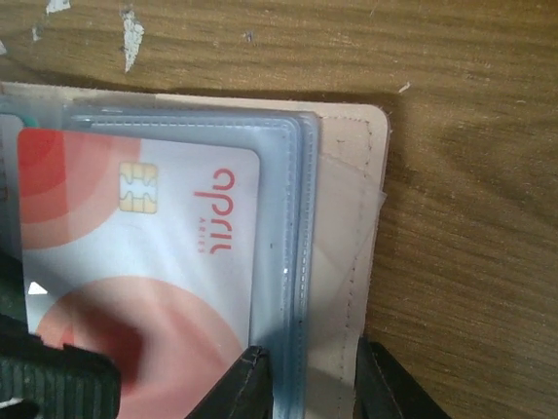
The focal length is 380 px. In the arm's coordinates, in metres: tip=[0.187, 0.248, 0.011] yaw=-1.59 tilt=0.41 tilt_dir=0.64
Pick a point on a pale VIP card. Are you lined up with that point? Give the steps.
Pale VIP card: at (139, 226)
Where the gripper would land: (315, 366)
Offset right in the image ≈ -0.043 m
Offset up in the image ≈ 0.035 m
Image right, in the arm's axes = (cos(yaw), sin(yaw)) = (cos(-1.59), sin(-1.59)) = (-0.019, -1.000)
Image up, in the arm's axes = (-sin(yaw), cos(yaw)) = (1.000, -0.019)
Move = offset right · image right + offset up · image up = -0.043 · (-0.019, -1.000) + 0.035 · (1.000, -0.019) = (0.036, 0.042) m
New position = tip + move = (0.187, 0.248) + (0.036, 0.042) = (0.223, 0.290) m
Distance to move = √(0.036² + 0.042²) = 0.055 m
Lined up (within 0.02 m)? 0.055 ≥ 0.02, so no
